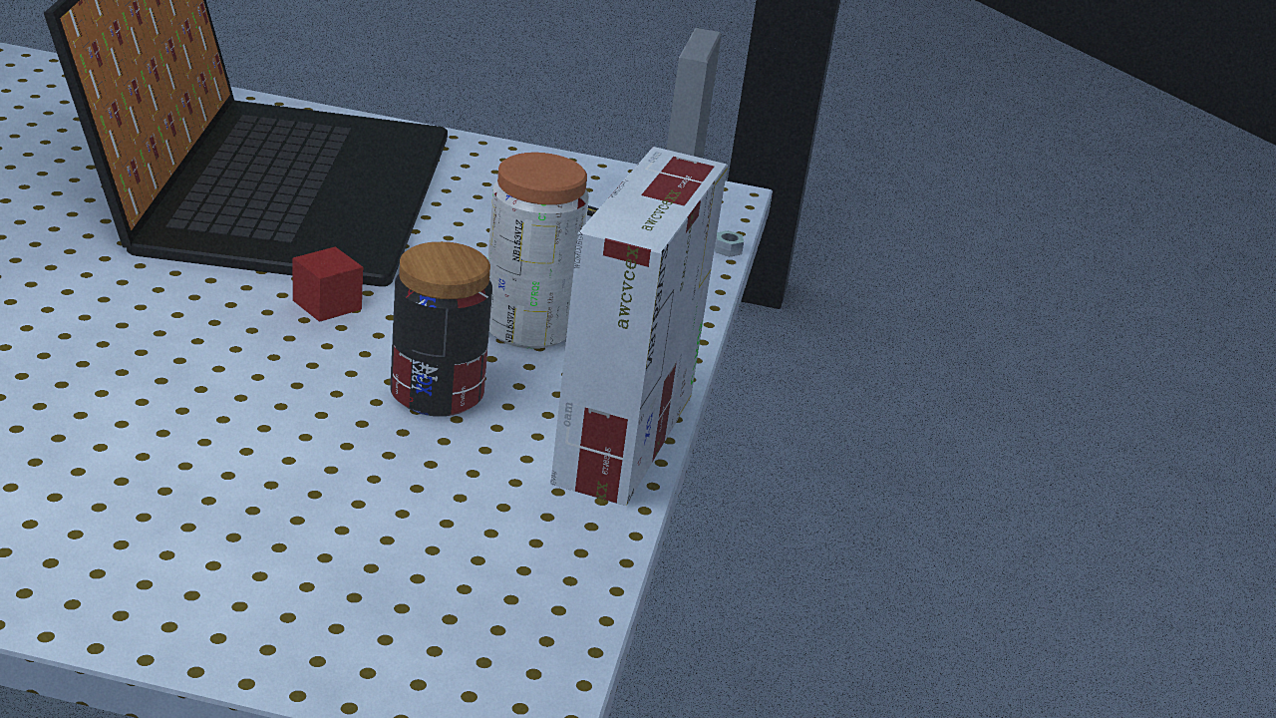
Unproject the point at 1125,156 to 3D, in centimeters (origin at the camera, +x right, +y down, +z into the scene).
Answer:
(110.5, -46.0, 365.1)

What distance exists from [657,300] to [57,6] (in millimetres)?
578

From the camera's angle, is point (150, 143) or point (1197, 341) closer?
point (150, 143)

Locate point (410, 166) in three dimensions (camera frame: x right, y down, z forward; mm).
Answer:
(-225, -190, 1589)

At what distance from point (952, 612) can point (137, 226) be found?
1221 mm

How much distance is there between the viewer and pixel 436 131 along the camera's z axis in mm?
1670

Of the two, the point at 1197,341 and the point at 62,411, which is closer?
the point at 62,411

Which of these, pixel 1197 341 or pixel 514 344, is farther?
pixel 1197 341

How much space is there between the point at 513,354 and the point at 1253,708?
123.0 cm

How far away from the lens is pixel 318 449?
117.9 centimetres

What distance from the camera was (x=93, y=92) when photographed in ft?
4.400

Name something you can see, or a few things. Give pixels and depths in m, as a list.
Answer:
- nut (729,243): 1.520 m
- box (635,322): 1.088 m

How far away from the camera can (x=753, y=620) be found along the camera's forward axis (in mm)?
2085

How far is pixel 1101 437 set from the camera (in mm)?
2581

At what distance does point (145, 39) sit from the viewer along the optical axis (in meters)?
1.461

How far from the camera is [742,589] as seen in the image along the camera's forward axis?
213.7 centimetres

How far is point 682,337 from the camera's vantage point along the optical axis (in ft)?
3.936

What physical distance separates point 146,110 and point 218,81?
7.89 inches
